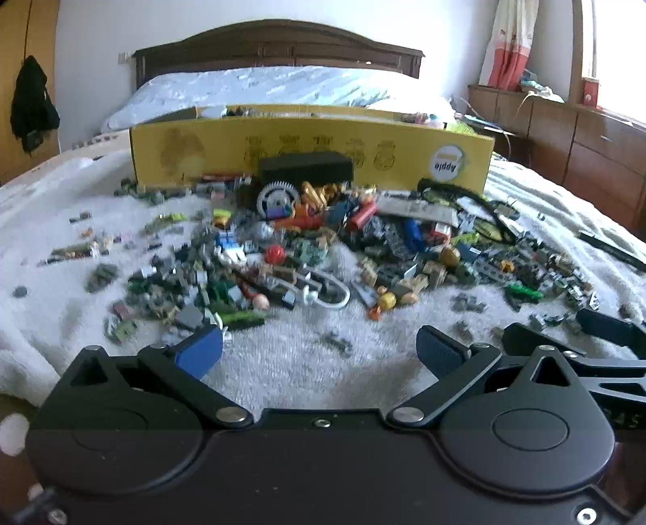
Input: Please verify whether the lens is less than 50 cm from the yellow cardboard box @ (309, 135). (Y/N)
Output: Y.
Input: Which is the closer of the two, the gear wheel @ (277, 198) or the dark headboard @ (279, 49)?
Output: The gear wheel.
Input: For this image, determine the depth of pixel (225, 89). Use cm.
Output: 144.6 cm.
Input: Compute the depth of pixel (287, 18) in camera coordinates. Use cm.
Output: 163.2 cm.
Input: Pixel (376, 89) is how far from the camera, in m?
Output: 1.314 m.
